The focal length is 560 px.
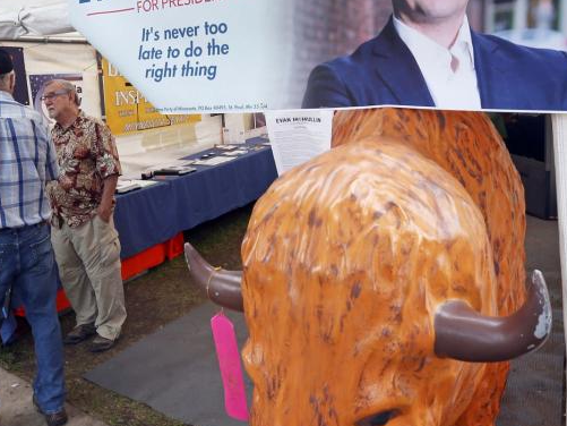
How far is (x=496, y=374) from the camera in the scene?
1985mm

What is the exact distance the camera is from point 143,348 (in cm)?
422

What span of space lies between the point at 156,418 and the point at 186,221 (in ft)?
9.80

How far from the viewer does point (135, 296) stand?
528 centimetres

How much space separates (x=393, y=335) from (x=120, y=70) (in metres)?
1.75

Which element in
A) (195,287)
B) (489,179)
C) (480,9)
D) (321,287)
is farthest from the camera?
(195,287)

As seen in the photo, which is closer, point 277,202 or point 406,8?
point 277,202

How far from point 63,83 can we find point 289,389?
3403 millimetres

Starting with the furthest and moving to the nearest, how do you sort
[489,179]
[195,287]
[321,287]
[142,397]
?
[195,287] > [142,397] > [489,179] > [321,287]

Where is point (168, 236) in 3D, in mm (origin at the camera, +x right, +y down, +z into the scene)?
(-1216, 238, 5808)

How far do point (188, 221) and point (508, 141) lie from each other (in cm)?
346

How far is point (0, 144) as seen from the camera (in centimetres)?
281

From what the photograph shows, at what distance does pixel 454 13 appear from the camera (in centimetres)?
157

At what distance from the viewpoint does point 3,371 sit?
3.91 m

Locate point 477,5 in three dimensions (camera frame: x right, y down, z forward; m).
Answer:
(0.53, -0.58, 1.55)

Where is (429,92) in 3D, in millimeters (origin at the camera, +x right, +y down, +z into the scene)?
(433, -361, 1673)

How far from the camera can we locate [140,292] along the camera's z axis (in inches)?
211

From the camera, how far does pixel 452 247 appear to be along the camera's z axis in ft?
4.31

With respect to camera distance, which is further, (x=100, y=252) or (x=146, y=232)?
(x=146, y=232)

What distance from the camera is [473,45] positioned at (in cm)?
158

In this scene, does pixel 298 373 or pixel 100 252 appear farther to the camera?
pixel 100 252

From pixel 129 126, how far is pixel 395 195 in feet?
19.0

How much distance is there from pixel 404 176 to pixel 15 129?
227cm
